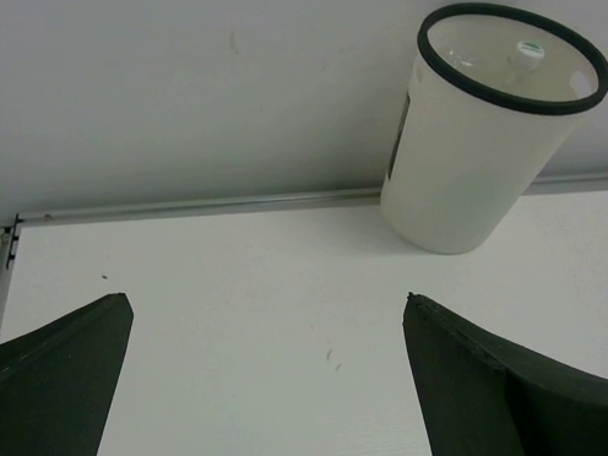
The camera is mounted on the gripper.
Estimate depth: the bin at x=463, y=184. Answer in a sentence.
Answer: That's 21.2 in.
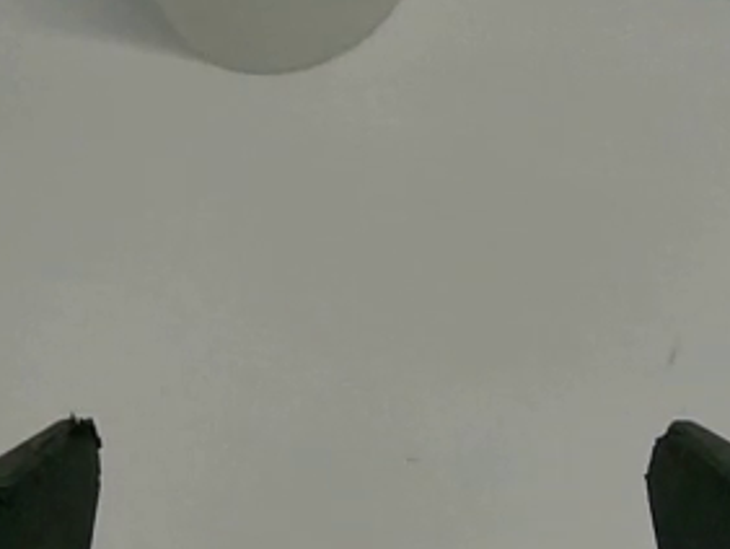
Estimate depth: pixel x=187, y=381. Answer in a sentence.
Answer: That's 20.7 in.
